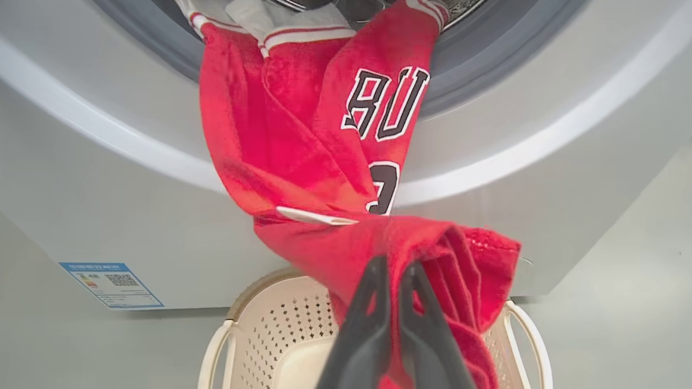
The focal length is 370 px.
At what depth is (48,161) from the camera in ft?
0.904

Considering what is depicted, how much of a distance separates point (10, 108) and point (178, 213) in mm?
129

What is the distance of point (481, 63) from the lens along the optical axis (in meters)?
0.244

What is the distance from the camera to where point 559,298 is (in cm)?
51.4

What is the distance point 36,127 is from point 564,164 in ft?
1.291

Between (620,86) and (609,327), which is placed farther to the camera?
(609,327)

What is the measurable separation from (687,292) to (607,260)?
0.448 ft

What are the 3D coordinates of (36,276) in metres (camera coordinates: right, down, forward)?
(-0.416, 0.111, 0.527)

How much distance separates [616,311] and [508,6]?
0.508m

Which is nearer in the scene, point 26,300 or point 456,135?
point 456,135

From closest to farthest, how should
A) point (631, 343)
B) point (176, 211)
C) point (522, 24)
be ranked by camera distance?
point (522, 24), point (176, 211), point (631, 343)

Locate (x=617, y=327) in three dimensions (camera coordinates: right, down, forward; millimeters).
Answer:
(394, 194, 487)

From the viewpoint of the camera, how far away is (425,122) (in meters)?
0.284

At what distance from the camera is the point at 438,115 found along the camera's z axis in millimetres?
278

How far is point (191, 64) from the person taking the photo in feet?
0.813

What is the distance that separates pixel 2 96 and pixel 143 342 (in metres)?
0.336

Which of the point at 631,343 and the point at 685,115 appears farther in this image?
the point at 631,343

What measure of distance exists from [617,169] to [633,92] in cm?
9.1

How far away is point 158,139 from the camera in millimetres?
287

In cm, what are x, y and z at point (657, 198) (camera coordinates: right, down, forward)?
(62.7, 0.8, 66.9)

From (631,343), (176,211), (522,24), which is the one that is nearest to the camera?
(522,24)

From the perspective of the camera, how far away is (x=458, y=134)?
0.292 m

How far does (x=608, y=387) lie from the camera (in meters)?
0.431
